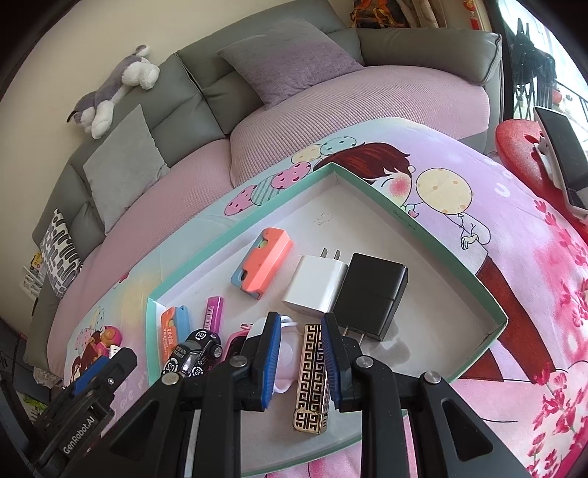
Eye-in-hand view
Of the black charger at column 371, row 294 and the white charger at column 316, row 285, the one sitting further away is the white charger.
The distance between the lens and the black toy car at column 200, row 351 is 7 inches.
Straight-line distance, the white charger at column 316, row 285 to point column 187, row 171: 25 inches.
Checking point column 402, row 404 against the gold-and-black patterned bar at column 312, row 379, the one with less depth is point column 402, row 404.
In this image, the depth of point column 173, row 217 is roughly 18 inches.
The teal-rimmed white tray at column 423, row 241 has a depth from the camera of 6 inches.
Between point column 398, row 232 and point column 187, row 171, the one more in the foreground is point column 398, row 232.
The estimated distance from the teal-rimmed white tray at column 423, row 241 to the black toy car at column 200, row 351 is 8 inches.
